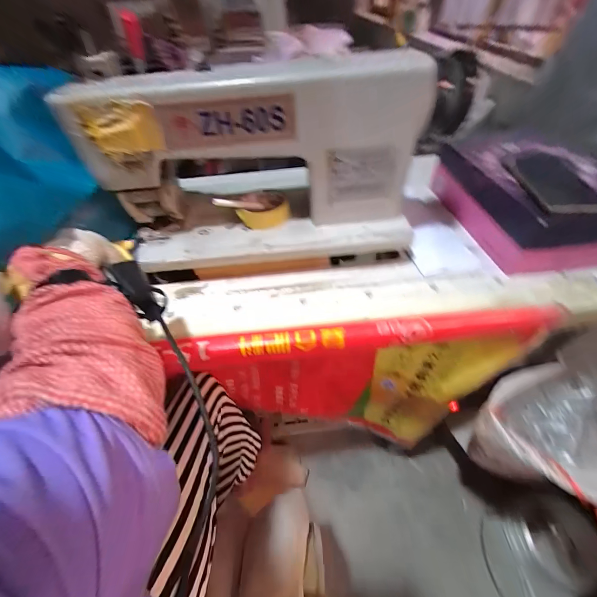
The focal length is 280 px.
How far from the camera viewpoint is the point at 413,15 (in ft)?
4.487

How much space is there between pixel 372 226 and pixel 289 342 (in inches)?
8.98

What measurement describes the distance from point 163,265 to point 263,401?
1.476 ft

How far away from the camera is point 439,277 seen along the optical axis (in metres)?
0.435

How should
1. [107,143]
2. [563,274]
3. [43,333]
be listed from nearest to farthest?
[43,333]
[107,143]
[563,274]

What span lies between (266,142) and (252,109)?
39 mm

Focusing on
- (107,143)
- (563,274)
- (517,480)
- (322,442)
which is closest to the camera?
(107,143)

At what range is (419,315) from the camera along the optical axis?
39.0 cm

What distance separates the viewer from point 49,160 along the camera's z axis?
1.201 feet

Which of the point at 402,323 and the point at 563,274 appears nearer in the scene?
the point at 402,323

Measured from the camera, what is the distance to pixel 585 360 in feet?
2.168

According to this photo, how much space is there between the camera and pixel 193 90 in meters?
0.320

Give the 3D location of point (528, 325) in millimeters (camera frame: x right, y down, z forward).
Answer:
(331, 39, 401)

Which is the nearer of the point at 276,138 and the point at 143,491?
the point at 143,491

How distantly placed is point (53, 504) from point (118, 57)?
1.534 feet

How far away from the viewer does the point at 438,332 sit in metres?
0.384

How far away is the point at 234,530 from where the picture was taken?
0.427 m

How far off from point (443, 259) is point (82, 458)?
489 millimetres

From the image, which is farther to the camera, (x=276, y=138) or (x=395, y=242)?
(x=395, y=242)

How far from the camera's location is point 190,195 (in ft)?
1.783

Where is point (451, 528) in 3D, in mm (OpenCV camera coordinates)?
(453, 680, 822)

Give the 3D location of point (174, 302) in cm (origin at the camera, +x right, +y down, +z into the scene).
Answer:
(-19.5, 0.7, 43.7)

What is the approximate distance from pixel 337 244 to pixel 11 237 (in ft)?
1.397
